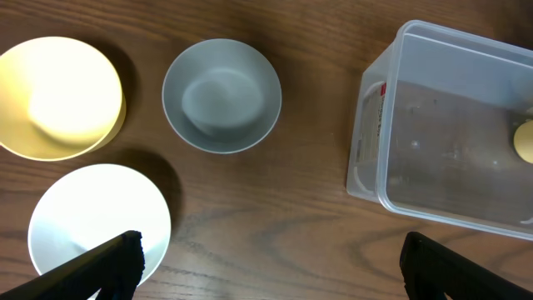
<question>From which side should air be blown at the yellow bowl @ (62, 98) to move it away from the photo's middle, right or left?</question>
<answer>Right.</answer>
<question>Going by the picture, should the yellow bowl @ (62, 98) be shifted right or left to make it less off-centre?</question>
<answer>Right.</answer>
